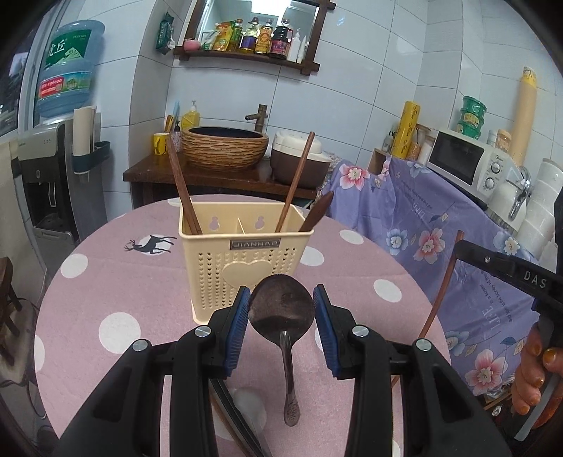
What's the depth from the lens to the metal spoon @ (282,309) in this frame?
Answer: 10.3 cm
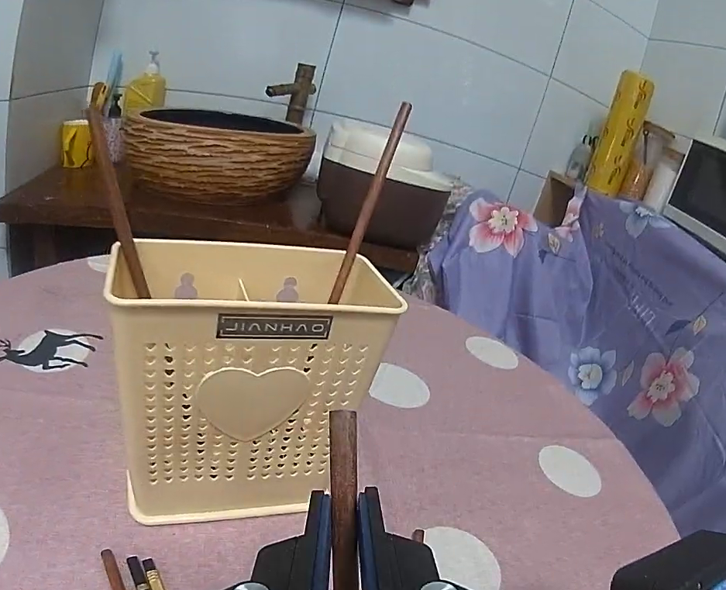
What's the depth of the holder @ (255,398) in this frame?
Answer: 22.5 cm
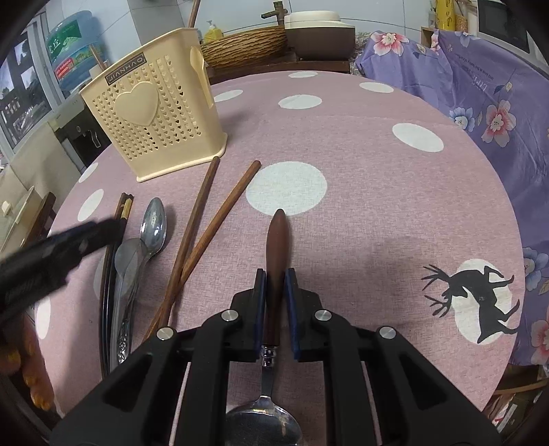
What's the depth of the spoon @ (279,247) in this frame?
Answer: 14.0 cm
